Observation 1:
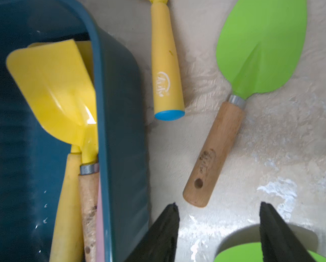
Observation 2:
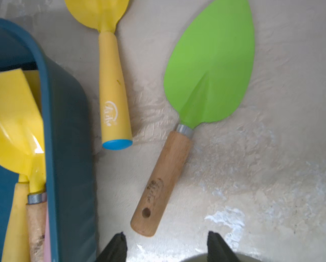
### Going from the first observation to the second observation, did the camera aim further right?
Yes.

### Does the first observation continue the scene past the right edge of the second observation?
No.

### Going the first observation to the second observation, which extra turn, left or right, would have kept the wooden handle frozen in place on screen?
Left.

